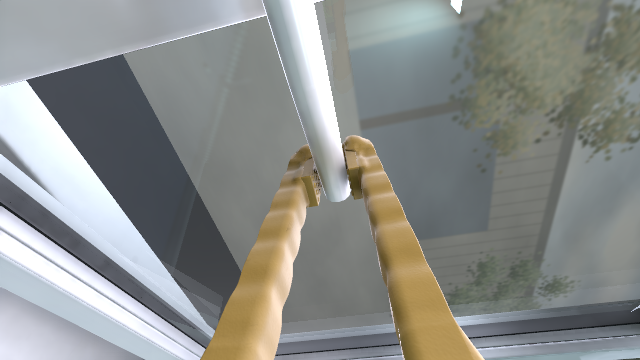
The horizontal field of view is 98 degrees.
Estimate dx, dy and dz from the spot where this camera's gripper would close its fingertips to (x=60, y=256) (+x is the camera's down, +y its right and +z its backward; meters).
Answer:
(0.100, -0.308, -0.150)

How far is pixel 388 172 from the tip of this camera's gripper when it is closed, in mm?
2160

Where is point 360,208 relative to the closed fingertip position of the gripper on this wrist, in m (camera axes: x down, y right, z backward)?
(0.262, 0.348, -2.289)

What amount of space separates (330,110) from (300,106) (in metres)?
0.01

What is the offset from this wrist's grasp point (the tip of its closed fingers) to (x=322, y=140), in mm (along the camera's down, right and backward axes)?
(-6, -7, 44)

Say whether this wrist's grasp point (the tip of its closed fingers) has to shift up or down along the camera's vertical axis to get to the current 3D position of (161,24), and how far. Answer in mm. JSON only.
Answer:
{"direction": "up", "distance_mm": 67}

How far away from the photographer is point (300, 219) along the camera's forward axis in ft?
0.41

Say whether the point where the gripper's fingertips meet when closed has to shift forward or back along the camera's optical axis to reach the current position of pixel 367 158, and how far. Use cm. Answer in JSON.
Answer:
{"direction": "back", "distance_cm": 2.8}

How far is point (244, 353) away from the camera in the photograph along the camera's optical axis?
6.3 centimetres

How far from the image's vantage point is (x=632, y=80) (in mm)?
1844

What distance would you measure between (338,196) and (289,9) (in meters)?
0.09

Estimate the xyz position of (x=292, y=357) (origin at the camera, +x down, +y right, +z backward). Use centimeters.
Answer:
(36.1, -5.6, -57.0)

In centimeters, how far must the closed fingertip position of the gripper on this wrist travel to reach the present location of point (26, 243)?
34.7

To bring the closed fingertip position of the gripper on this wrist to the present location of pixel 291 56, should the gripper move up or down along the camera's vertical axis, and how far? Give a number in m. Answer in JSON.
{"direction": "up", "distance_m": 0.034}

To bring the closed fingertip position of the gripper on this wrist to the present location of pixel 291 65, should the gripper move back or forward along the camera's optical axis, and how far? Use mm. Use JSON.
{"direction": "back", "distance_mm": 67}

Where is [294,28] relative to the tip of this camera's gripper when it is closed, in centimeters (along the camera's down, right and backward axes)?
(-4.1, -1.7, 7.6)

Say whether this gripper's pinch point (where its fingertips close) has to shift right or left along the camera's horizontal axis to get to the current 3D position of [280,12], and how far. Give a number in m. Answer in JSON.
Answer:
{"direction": "left", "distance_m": 0.021}

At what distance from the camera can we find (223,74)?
1.90 m

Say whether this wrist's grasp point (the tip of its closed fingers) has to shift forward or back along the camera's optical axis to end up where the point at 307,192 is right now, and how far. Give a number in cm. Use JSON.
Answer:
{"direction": "back", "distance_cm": 3.1}
